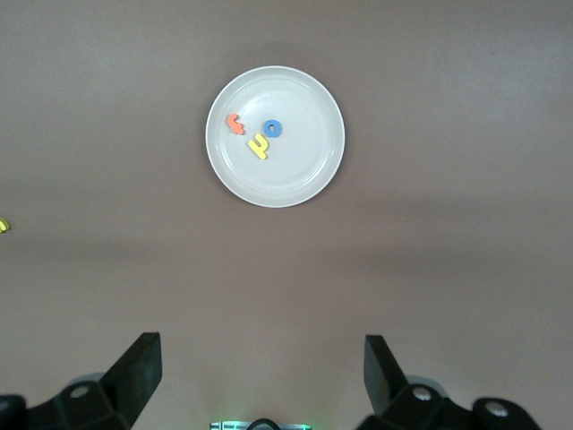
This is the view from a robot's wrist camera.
| beige plate position in the image | [304, 184] |
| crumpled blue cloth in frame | no |
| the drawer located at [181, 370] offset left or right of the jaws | not in view |
